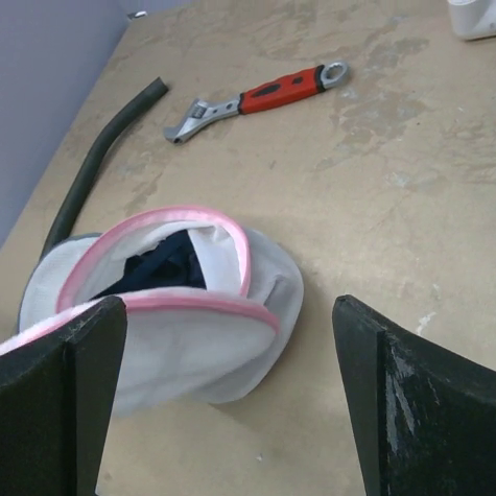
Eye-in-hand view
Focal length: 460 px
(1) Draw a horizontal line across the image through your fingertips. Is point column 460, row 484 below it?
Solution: yes
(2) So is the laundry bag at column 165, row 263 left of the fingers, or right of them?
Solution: left
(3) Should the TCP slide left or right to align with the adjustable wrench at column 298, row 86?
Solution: right
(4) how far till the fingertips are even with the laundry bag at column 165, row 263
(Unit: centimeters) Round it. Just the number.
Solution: 16
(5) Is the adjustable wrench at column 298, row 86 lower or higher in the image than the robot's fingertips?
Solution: higher
